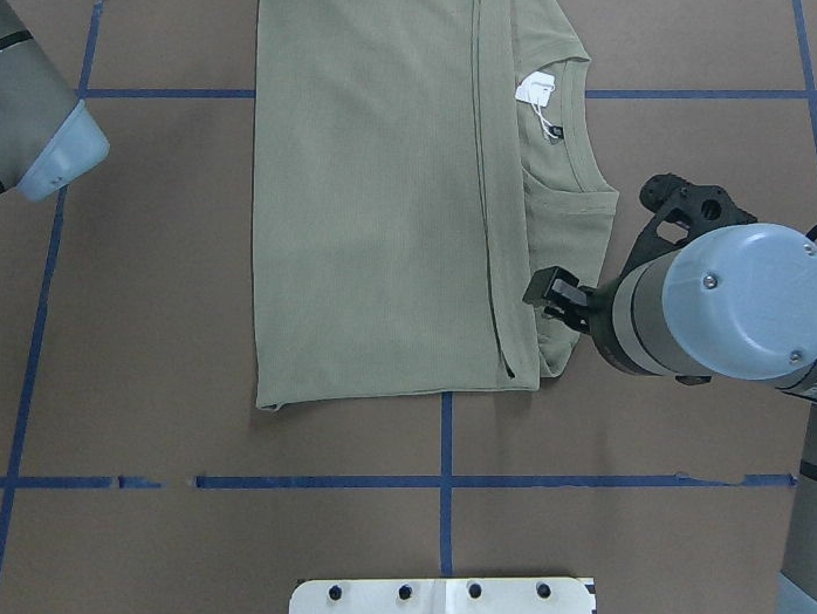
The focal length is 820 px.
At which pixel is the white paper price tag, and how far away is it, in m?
(536, 89), 0.897 m
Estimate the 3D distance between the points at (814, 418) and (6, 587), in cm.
68.9
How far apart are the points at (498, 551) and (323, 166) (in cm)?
41.0
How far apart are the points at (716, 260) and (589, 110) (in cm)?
50.9
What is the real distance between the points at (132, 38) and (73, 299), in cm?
30.1
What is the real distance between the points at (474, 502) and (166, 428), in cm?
29.6
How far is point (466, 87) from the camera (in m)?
0.896
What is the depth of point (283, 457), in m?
0.764
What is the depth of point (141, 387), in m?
0.786
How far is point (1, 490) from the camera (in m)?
0.750
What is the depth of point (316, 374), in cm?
76.9
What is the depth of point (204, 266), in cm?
82.6
